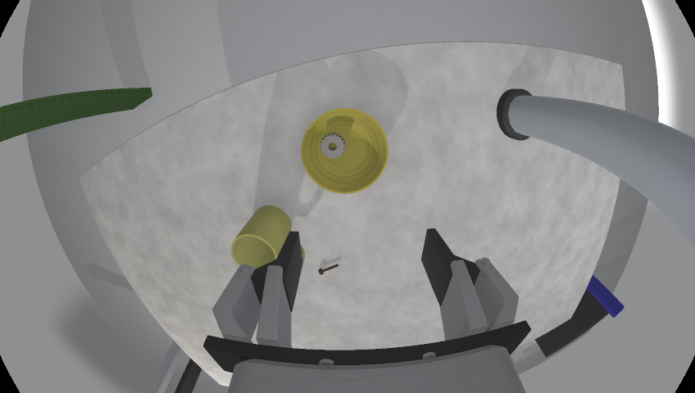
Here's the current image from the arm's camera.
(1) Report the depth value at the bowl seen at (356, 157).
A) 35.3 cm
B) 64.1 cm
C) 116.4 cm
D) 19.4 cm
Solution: A)
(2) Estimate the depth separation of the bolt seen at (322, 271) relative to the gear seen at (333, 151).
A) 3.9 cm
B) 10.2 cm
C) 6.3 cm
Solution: B)
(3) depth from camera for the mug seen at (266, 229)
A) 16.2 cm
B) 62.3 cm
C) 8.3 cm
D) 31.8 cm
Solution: D)
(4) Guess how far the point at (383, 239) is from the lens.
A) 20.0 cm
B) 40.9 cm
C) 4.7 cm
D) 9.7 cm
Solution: B)
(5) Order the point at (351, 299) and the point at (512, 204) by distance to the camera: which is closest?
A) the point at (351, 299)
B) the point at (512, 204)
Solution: B)
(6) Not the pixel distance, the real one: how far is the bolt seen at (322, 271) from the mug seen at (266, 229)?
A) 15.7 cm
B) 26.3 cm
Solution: A)
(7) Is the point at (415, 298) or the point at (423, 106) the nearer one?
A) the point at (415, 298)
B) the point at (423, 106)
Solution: B)
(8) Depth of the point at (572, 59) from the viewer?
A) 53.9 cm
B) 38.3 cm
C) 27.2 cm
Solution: C)
